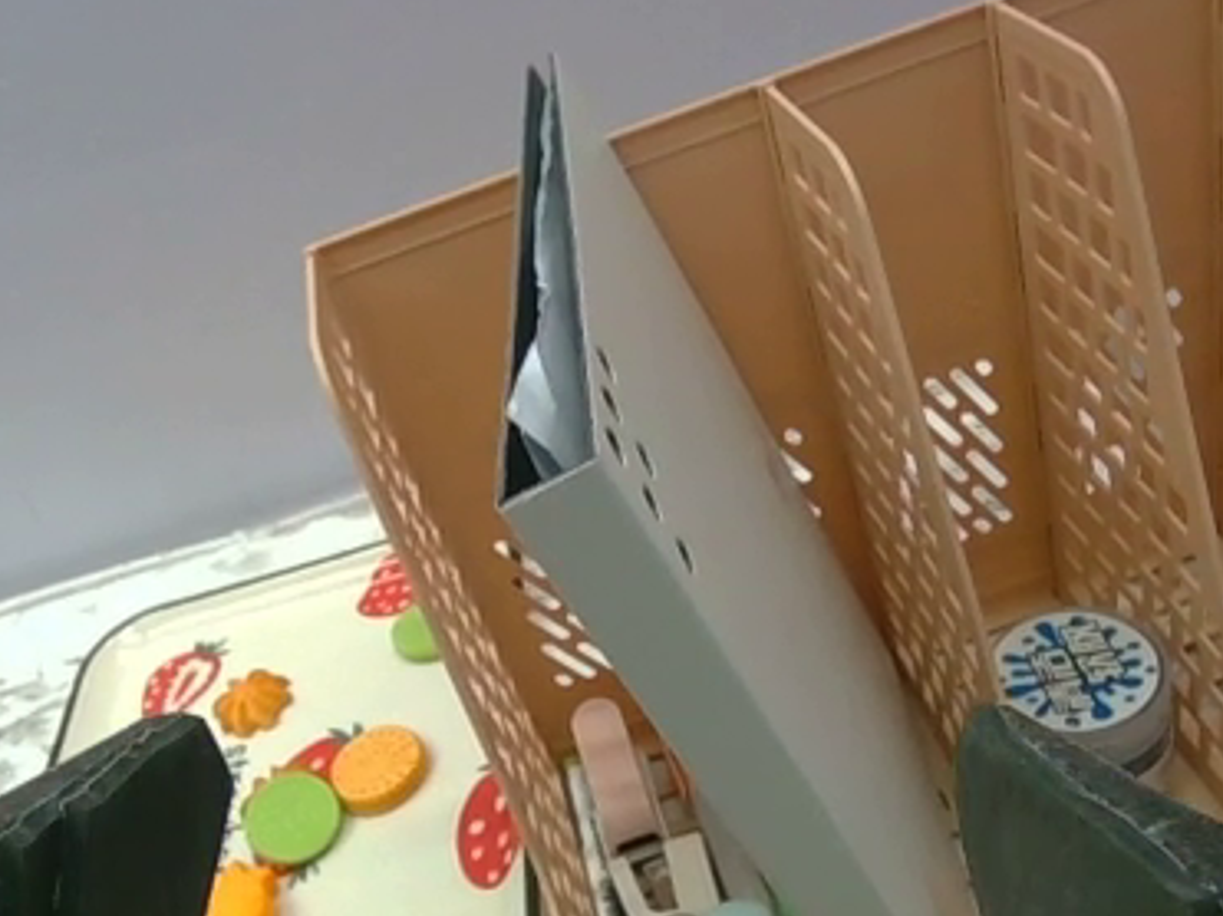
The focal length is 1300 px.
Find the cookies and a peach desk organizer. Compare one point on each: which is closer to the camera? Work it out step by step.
Cookies: at (295, 818), depth ~ 60.5 cm
Peach desk organizer: at (1145, 364), depth ~ 41.1 cm
Comparison: 41.1 < 60.5
Closer to the camera: peach desk organizer
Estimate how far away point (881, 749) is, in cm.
41.1
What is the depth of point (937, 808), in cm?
47.9
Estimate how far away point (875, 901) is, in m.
0.310
